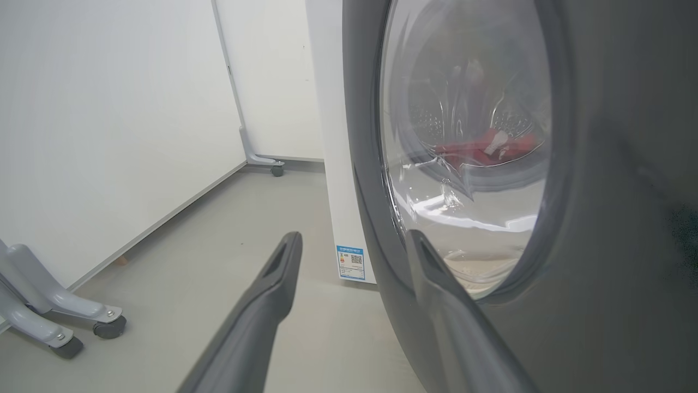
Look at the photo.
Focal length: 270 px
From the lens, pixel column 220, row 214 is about 36.2 in away.
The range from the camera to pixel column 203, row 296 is 24.9 in.
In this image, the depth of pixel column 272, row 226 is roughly 33.4 in.
